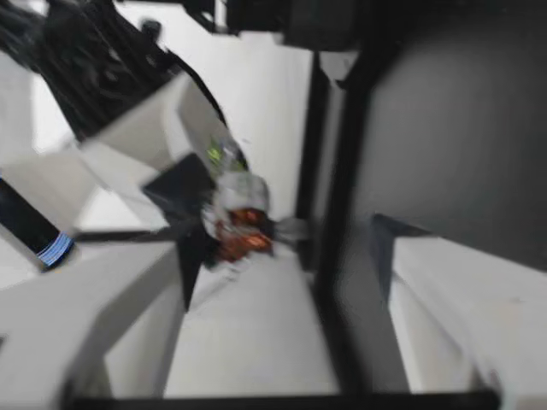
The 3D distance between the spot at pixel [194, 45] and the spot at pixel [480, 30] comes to 58 cm.
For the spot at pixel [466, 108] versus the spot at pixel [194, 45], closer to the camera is the spot at pixel [466, 108].
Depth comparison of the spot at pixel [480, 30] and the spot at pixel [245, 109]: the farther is the spot at pixel [245, 109].
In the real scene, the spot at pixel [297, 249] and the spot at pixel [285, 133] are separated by 21 cm, point to point.
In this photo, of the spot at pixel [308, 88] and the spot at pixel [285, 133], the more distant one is the spot at pixel [285, 133].
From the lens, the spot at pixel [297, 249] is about 90 cm away.
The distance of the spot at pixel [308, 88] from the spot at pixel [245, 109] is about 16 cm.
